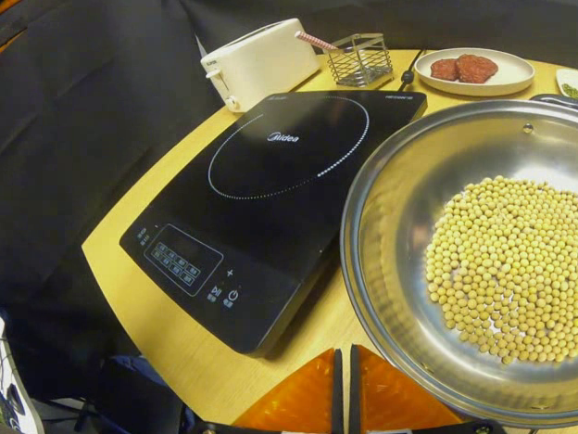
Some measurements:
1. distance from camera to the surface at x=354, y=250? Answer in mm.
Estimated at 172 millimetres.
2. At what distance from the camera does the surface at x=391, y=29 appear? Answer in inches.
Maybe 21 inches.
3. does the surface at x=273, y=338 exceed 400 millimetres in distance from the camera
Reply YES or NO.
NO.
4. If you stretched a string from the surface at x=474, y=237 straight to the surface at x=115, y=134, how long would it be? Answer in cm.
About 104 centimetres apart.
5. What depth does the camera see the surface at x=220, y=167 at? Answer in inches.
The depth is 13 inches.
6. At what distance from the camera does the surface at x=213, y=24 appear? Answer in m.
Around 0.77 metres.
